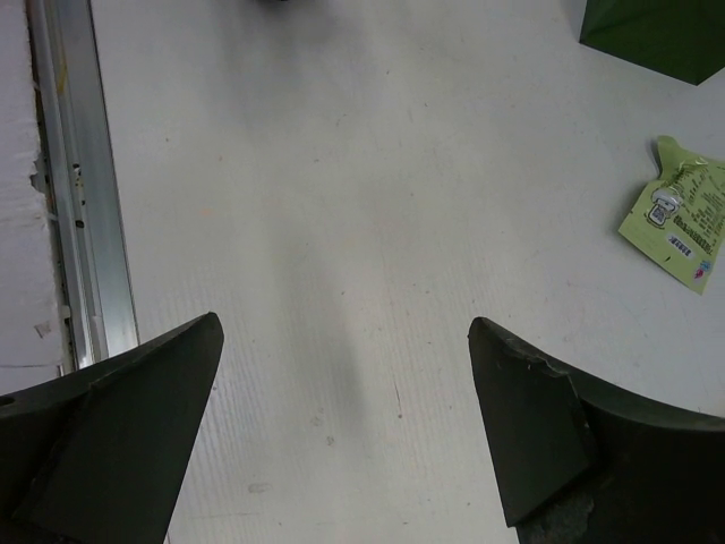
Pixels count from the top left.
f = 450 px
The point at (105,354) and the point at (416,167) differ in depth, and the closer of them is the point at (105,354).
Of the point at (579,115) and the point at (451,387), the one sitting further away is the point at (579,115).
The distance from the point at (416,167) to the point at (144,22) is 22.1 centimeters.
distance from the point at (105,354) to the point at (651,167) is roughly 42.0 centimeters
